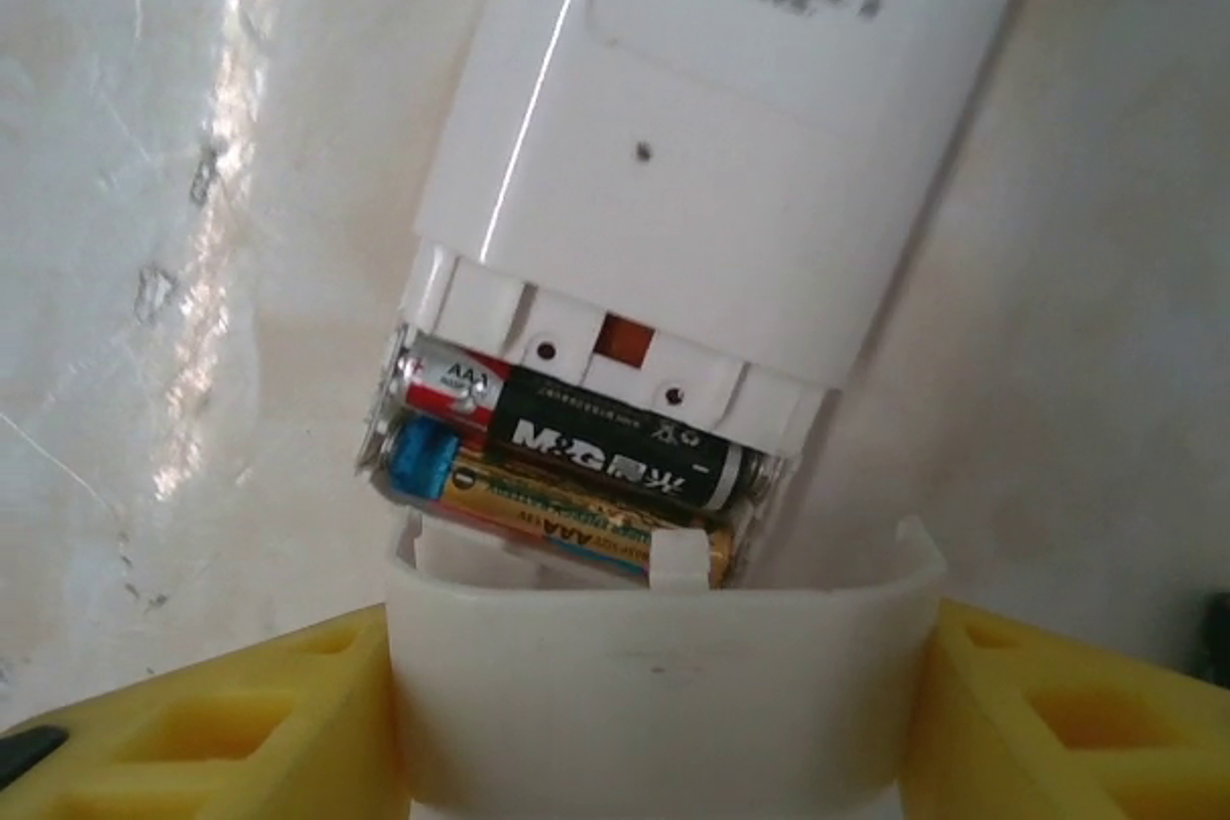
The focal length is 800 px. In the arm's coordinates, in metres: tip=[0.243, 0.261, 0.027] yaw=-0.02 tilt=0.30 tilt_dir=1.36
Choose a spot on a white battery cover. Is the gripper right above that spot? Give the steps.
White battery cover: at (650, 660)
Where the gripper would land: (655, 643)
Offset right in the picture ~ -0.002 m
Offset up in the picture ~ 0.010 m (measured in the arm's xy plane; from this camera angle, the point appears below the landing spot)
Picture right, in the arm's axes = (cos(yaw), sin(yaw)) = (cos(-0.02), sin(-0.02)) = (1.000, -0.020)
Picture up, in the arm's axes = (-sin(yaw), cos(yaw)) = (0.020, 1.000)
Move = offset right * picture right + offset up * picture up = -0.002 * (1.000, -0.020) + 0.010 * (0.020, 1.000) = (-0.002, 0.010) m
Target = tip + move = (0.243, 0.261) + (-0.002, 0.010) = (0.241, 0.271) m
Length of the move = sqrt((-0.002)**2 + 0.010**2) = 0.010 m
Lined up (within 0.02 m)? 0.010 < 0.02, so yes
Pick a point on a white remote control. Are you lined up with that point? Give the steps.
White remote control: at (711, 90)
Where the gripper would land: (655, 643)
Offset right in the picture ~ 0.006 m
Offset up in the picture ~ 0.062 m
Picture right, in the arm's axes = (cos(yaw), sin(yaw)) = (cos(-0.02), sin(-0.02)) = (1.000, -0.020)
Picture up, in the arm's axes = (-sin(yaw), cos(yaw)) = (0.020, 1.000)
Move = offset right * picture right + offset up * picture up = 0.006 * (1.000, -0.020) + 0.062 * (0.020, 1.000) = (0.007, 0.062) m
Target = tip + move = (0.243, 0.261) + (0.007, 0.062) = (0.250, 0.323) m
Length of the move = sqrt(0.007**2 + 0.062**2) = 0.062 m
Lined up (within 0.02 m)? 0.062 >= 0.02, so no
